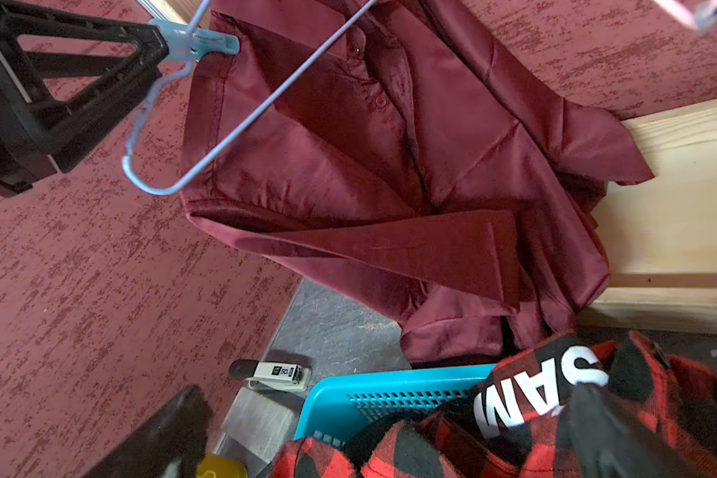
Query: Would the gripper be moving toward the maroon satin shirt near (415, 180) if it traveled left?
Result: No.
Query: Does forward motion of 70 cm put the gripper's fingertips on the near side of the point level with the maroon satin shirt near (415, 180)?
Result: No.
